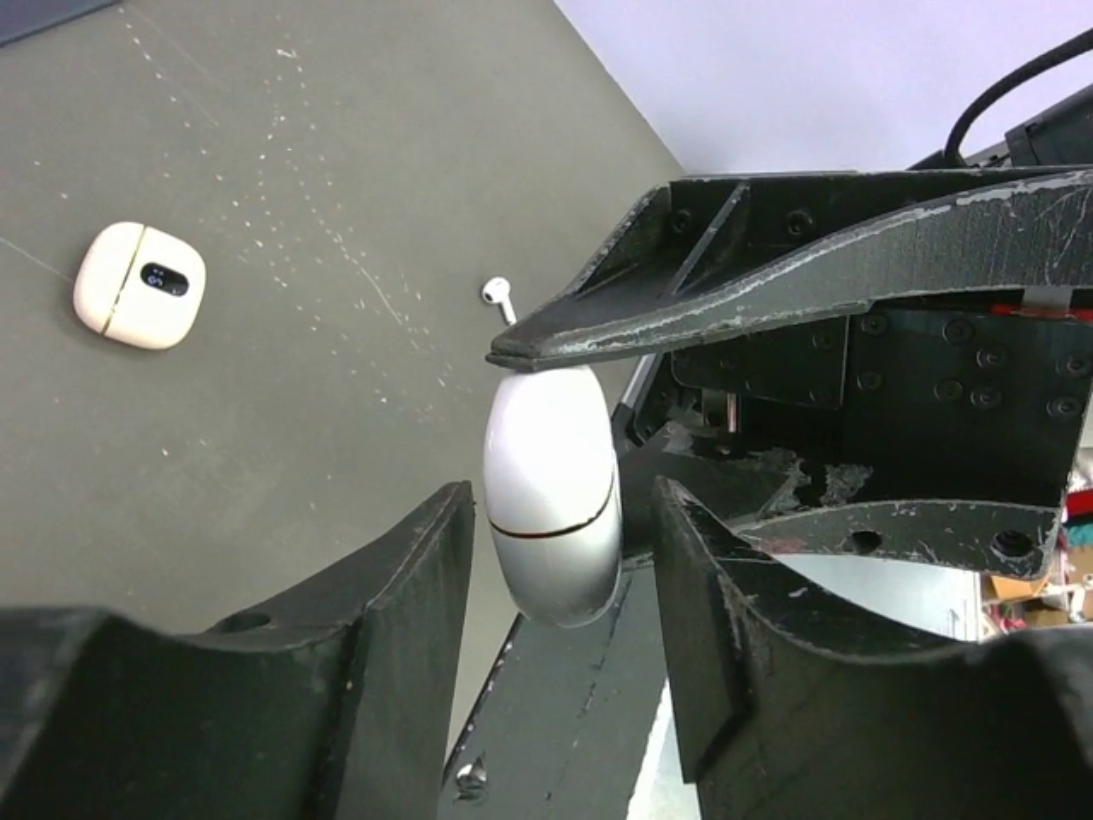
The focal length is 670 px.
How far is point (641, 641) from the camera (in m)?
0.425
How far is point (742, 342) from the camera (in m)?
0.184
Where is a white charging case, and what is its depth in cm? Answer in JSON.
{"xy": [139, 294], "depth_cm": 27.4}
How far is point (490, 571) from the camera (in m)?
0.374
